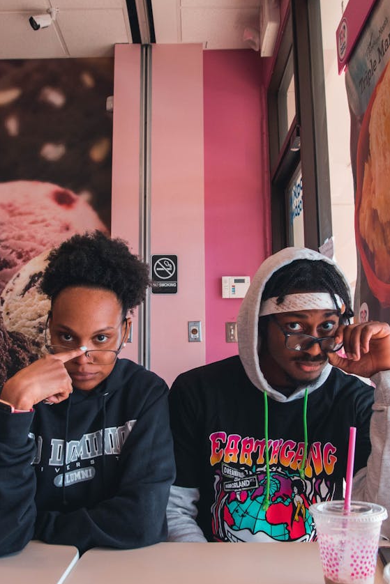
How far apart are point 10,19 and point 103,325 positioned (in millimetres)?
2976

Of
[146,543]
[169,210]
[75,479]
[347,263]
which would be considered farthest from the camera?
[169,210]

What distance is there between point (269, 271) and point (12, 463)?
2.44 feet

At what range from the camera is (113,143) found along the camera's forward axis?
3.67 metres

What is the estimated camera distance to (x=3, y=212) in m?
3.71

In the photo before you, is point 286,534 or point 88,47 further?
point 88,47

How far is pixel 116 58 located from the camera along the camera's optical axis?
373cm

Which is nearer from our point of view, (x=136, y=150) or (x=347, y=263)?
(x=347, y=263)

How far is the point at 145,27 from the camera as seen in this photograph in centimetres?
355

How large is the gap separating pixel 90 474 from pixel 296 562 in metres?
0.51

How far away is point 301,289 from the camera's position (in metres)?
1.32

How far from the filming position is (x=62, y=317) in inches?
52.2

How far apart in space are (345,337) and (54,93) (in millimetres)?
3302

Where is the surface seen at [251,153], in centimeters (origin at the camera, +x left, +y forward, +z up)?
(-38, 368, 94)

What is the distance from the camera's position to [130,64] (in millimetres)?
3726

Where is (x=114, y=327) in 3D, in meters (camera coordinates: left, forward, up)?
(0.20, 1.34, -0.09)

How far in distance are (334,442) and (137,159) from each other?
274 cm

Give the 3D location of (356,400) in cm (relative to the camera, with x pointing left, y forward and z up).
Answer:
(-41, 137, -28)

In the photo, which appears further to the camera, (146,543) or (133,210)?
(133,210)

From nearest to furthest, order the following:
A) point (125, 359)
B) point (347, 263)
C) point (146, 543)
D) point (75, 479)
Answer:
point (146, 543) < point (75, 479) < point (125, 359) < point (347, 263)

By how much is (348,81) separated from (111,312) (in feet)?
3.88

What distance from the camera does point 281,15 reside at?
306cm

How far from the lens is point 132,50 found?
147 inches
